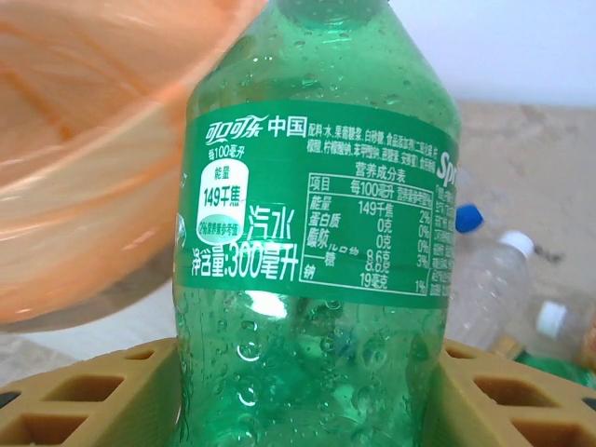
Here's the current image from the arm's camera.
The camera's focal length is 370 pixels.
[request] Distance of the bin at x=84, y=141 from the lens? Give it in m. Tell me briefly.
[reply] It's 0.131 m away.
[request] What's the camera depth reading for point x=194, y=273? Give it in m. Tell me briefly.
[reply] 0.066 m, roughly.
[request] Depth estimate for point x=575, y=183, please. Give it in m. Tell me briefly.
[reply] Roughly 0.440 m from the viewpoint.
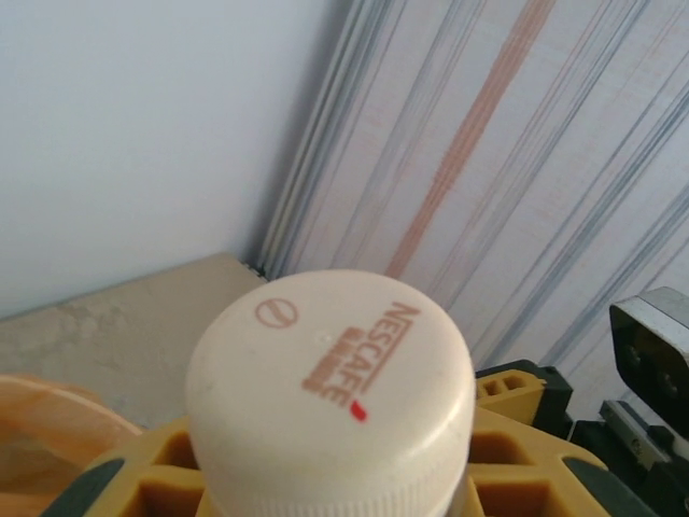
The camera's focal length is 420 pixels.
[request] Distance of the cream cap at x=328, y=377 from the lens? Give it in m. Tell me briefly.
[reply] It's 0.049 m away.
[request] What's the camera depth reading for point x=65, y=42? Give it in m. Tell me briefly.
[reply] 0.444 m, roughly.
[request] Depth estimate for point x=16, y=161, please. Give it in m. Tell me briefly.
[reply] Roughly 0.471 m from the viewpoint.
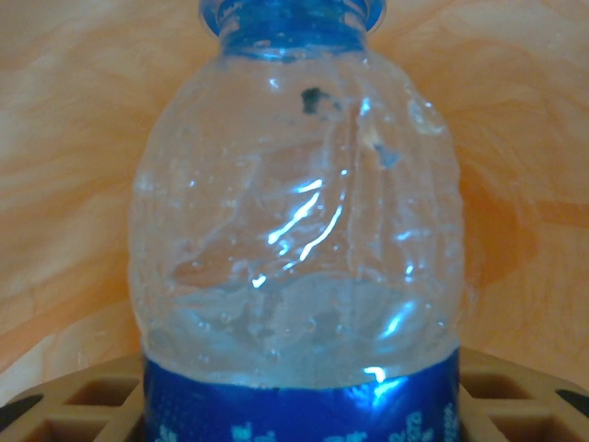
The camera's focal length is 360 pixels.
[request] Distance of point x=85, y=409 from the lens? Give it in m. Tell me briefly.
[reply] It's 0.059 m away.
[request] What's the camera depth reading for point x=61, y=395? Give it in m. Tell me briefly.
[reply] 0.063 m, roughly.
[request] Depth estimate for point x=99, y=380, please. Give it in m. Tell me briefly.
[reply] Roughly 0.068 m from the viewpoint.
